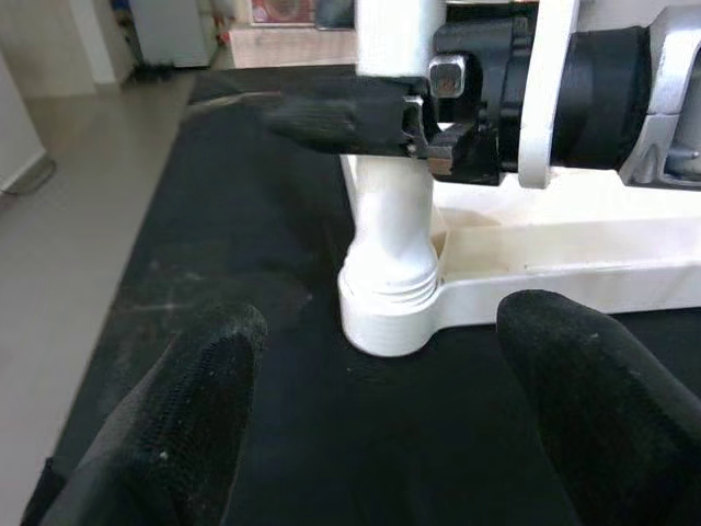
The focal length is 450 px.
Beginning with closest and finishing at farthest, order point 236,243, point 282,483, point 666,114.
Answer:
point 666,114
point 282,483
point 236,243

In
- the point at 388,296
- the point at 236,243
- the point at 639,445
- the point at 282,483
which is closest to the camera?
the point at 639,445

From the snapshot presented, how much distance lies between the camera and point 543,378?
82 mm

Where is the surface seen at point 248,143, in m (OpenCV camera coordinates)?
(-0.119, -0.138, 0.511)

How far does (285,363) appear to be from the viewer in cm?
25.5

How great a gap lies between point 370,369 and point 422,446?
0.05m

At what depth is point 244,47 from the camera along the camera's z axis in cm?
112.4

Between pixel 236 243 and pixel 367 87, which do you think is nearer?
pixel 367 87

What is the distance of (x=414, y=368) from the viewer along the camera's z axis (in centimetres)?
25.0

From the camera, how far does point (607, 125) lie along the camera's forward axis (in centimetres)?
14.4

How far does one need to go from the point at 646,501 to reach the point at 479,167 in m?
0.13

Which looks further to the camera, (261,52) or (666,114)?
(261,52)

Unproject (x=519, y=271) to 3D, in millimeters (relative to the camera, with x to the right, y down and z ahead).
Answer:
(97, 4, 260)

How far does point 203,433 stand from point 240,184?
386 millimetres

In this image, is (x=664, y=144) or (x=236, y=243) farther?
(x=236, y=243)

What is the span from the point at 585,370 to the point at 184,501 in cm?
6.4

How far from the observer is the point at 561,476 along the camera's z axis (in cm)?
7.9

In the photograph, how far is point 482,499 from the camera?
0.636 feet

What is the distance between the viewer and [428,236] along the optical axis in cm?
23.6

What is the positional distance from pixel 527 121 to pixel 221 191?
32.9 centimetres

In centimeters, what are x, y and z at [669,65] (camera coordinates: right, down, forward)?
(9.3, -5.8, 13.0)

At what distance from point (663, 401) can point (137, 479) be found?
0.07 metres

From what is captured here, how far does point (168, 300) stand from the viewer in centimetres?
30.0
